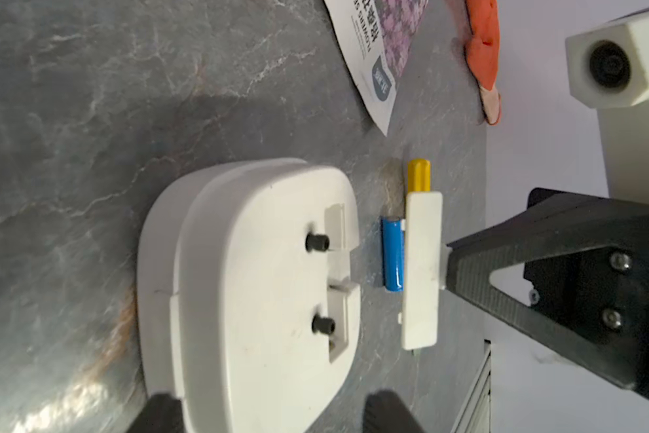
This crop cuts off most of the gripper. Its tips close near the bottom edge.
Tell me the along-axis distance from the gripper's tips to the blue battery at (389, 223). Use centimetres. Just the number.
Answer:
19.3
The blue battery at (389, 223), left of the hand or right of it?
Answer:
right
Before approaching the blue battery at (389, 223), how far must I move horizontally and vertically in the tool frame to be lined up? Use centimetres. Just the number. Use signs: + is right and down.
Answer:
[8.5, 8.4]
